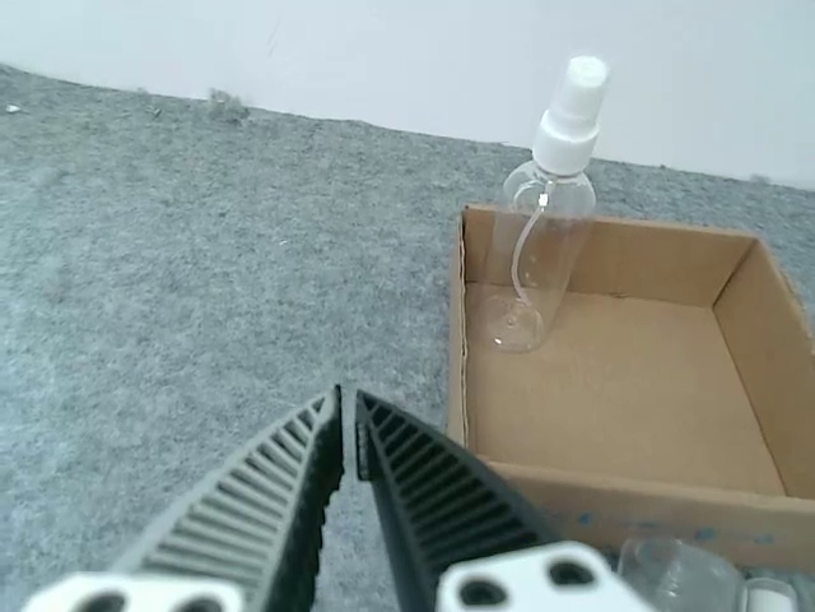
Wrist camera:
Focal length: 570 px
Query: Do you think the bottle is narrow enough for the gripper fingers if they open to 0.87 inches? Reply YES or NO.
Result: NO.
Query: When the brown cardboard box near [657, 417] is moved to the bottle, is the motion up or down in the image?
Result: Up.
